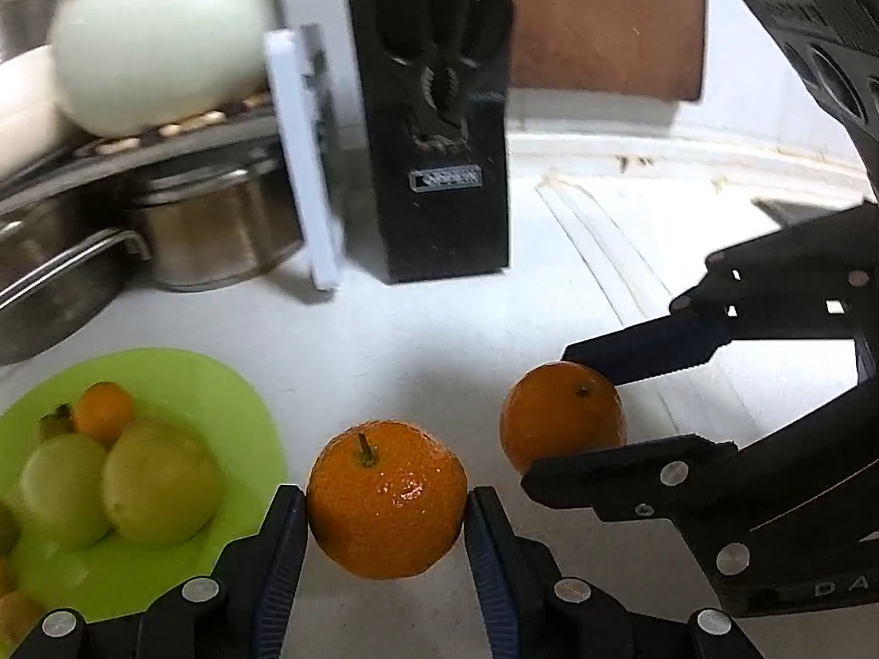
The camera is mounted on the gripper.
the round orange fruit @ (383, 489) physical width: 3.8 centimetres
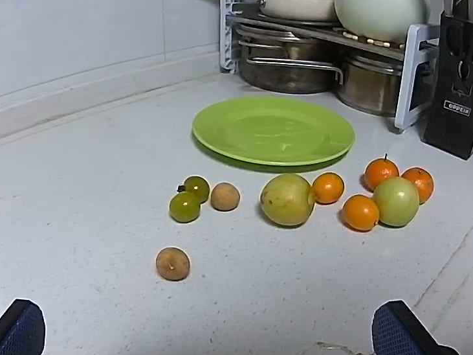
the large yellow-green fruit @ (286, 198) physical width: 5.0 centimetres
